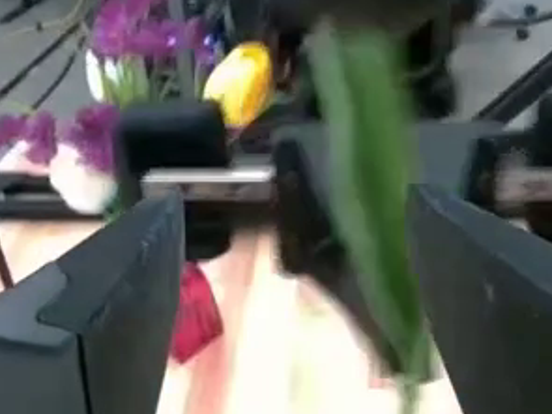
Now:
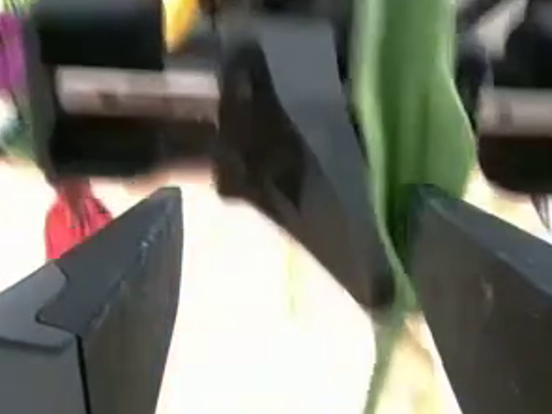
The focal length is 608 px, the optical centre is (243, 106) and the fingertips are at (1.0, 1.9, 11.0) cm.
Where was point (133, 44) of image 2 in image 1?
[202, 145]
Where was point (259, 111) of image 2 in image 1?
[305, 199]
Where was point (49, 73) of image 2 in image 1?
[138, 167]
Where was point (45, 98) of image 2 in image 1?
[131, 187]
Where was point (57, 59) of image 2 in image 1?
[144, 155]
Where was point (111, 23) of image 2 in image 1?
[182, 130]
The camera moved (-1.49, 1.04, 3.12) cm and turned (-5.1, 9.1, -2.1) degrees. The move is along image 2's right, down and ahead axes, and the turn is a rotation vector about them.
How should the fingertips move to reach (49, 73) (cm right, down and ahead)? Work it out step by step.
In image 1: (138, 167)
Lens distortion: small
Without the rotation = (138, 167) rotated by (5.1, -9.1, 2.1) degrees = (34, 108)
Shift in y = 108 - 73 = 35 px
Pixels from centre = 108 - 106 = 2 px
Depth = (focal length · move down - pixels from centre · move ahead) / shift = (608 · 1.04 - 2 · 3.12) / 35 = (632.32 - 6.24) / 35 = 626.08 / 35 = 17.9 cm
Right of the camera = (x - centre x) · depth / focal length = (49 - 243) · 17.9 / 608 = -5.7 cm
Down from the camera = (y - centre y) · depth / focal length = (73 - 106) · 17.9 / 608 = -1.0 cm
From the fingertips = (right, down, depth) - fingertips = (-5.7, -1.0, 17.9) - (1.0, 1.9, 11.0) = (-6.7, -2.9, 6.9) cm
Between the fingers? no
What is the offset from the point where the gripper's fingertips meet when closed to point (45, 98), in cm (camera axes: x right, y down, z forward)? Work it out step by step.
In image 1: (131, 187)
Lens distortion: small
Without the rotation = (131, 187) rotated by (5.1, -9.1, 2.1) degrees = (26, 129)
Shift in y = 129 - 98 = 31 px
Pixels from centre = 129 - 106 = 23 px
Depth = (focal length · move down - pixels from centre · move ahead) / shift = (608 · 1.04 - 23 · 3.12) / 31 = (632.32 - 71.76) / 31 = 560.56 / 31 = 18.1 cm
Right of the camera = (x - centre x) · depth / focal length = (45 - 243) · 18.1 / 608 = -5.9 cm
Down from the camera = (y - centre y) · depth / focal length = (98 - 106) · 18.1 / 608 = -0.2 cm
From the fingertips = (right, down, depth) - fingertips = (-5.9, -0.2, 18.1) - (1.0, 1.9, 11.0) = (-6.9, -2.1, 7.1) cm
Between the fingers? no
